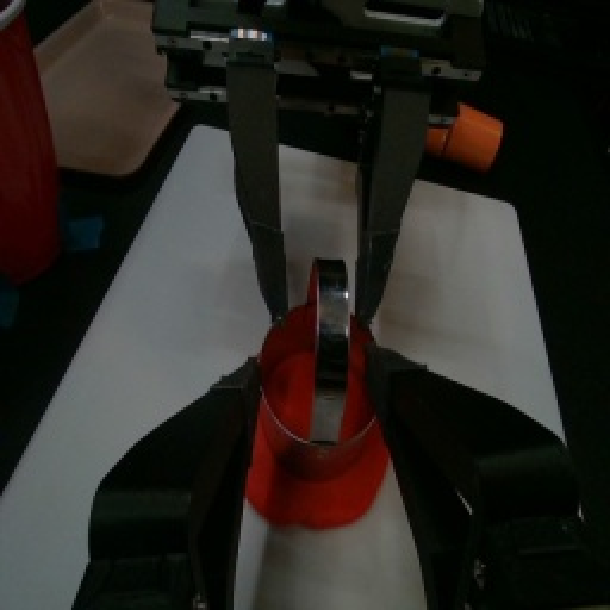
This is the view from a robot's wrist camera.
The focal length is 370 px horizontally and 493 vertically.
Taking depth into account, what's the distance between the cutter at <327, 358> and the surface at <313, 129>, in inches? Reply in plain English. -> roughly 9 in
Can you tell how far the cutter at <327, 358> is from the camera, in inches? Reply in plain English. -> Depth: 5 in.
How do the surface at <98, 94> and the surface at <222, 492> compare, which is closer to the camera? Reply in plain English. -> The closer one is the surface at <222, 492>.
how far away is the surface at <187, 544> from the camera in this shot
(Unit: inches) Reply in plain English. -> The surface at <187, 544> sits about 3 in away.
